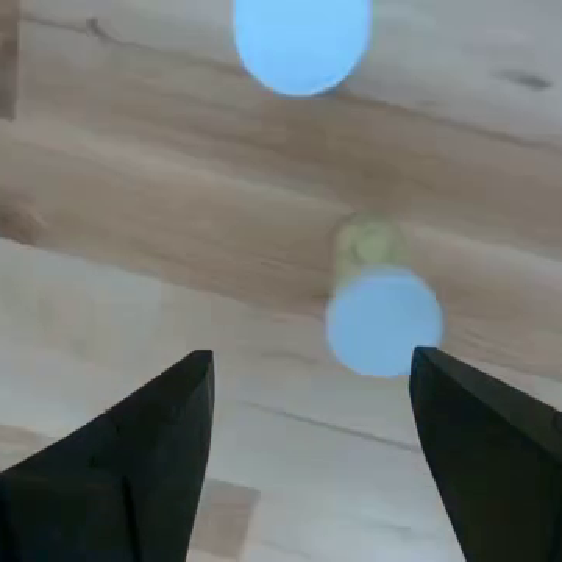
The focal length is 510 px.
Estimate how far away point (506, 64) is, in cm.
14.5
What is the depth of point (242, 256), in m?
0.18
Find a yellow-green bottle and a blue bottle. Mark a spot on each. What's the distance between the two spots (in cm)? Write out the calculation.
Yellow-green bottle: at (383, 322), depth ≈ 11.4 cm
Blue bottle: at (300, 35), depth ≈ 9.1 cm
Offset across the image ≈ 5.7 cm
Depth offset = 11.4 - 9.1 = 2.3 cm
Straight-line distance = √(offset across the image² + depth offset²) = √(5.7² + 2.3²) = 6.1 cm
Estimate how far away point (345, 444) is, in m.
0.20
